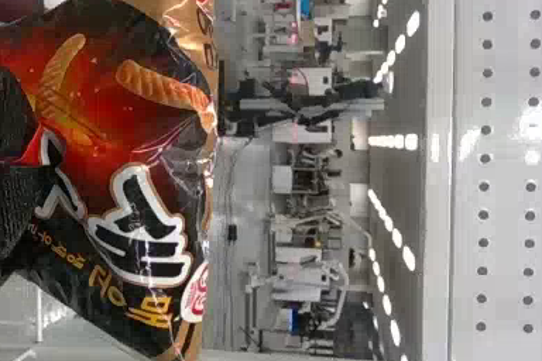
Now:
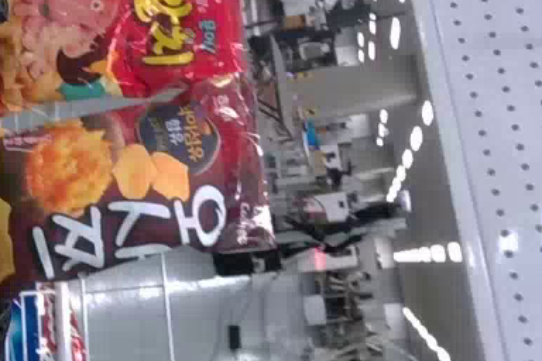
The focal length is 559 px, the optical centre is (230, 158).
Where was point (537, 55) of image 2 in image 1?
out of view
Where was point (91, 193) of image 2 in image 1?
out of view
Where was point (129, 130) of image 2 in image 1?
out of view
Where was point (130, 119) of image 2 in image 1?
out of view
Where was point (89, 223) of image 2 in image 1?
out of view
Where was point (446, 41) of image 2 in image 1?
out of view
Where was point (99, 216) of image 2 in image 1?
out of view
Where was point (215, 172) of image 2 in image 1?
out of view
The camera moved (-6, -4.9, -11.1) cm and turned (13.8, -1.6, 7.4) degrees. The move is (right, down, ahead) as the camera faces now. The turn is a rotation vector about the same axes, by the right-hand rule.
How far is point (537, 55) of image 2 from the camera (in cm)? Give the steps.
Same point in image 1: out of view, so can't triangulate
Depth ≈ 44.7 cm
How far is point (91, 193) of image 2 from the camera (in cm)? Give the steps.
Same point in image 1: out of view, so can't triangulate
Depth ≈ 40.1 cm
